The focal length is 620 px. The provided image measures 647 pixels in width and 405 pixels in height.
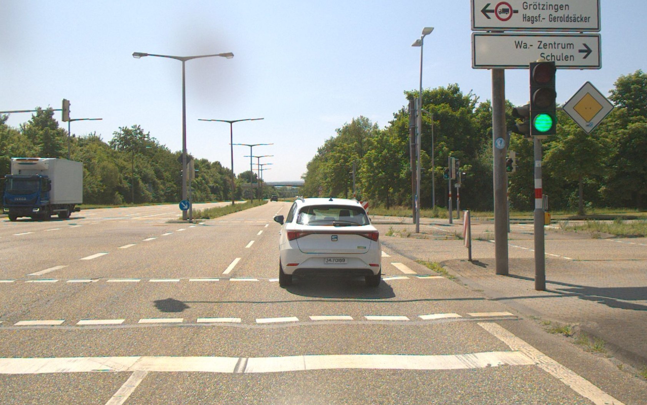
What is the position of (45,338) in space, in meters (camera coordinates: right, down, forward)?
(-2.97, 1.38, 6.66)

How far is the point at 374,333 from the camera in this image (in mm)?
6994

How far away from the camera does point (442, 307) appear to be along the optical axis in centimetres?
857

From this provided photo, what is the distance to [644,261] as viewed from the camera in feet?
46.1

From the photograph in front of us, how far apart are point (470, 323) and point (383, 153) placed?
170 feet

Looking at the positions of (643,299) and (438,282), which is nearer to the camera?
(643,299)

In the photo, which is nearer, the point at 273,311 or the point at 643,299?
the point at 273,311

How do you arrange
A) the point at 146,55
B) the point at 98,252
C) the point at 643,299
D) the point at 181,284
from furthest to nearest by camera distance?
the point at 146,55, the point at 98,252, the point at 181,284, the point at 643,299

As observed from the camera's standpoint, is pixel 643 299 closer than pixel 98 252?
Yes

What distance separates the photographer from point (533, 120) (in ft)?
32.4

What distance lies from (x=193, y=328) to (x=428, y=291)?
415cm

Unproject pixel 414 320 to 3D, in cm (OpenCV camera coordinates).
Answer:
(113, 139, 772)

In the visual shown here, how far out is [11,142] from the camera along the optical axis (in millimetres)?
58394

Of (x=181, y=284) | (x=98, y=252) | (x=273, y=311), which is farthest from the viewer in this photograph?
(x=98, y=252)

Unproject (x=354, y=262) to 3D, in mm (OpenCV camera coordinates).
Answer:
(472, 886, 9598)

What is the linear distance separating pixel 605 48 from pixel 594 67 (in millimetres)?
382

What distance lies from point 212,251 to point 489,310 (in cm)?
991

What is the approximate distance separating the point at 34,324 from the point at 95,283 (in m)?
3.43

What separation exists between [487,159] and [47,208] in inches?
1555

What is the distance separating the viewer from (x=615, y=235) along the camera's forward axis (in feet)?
73.7

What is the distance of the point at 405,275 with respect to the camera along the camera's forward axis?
11.8 metres

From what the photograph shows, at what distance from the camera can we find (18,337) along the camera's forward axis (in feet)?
21.6

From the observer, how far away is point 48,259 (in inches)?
575
